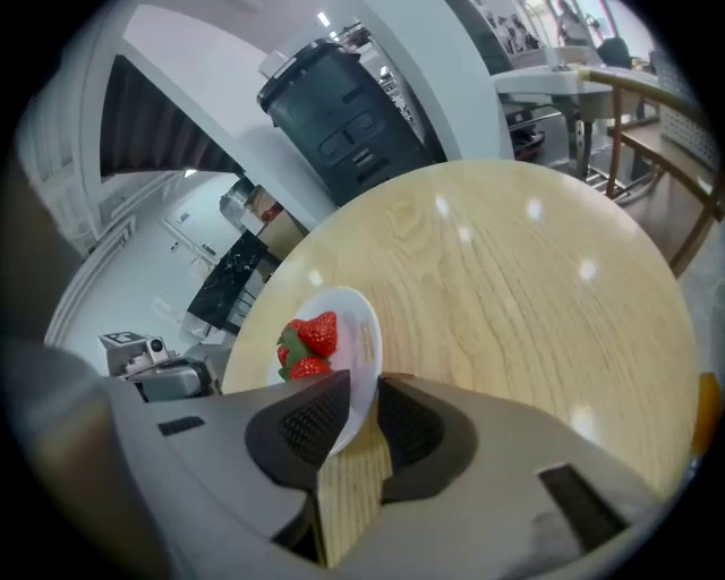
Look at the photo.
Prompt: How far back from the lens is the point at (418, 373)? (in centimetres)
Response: Roughly 9 centimetres from the viewpoint.

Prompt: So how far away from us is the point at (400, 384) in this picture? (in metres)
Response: It's 0.09 metres away.

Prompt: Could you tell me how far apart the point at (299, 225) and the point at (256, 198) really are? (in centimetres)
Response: It's about 65 centimetres.

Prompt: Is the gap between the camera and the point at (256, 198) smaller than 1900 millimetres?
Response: yes

